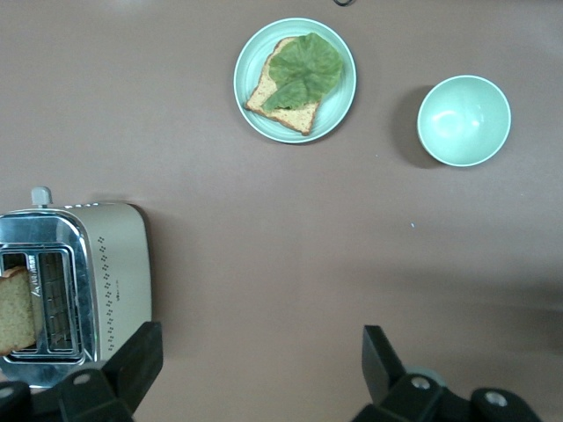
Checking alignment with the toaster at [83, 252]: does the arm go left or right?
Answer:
left
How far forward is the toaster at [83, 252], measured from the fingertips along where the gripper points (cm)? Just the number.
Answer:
28.7
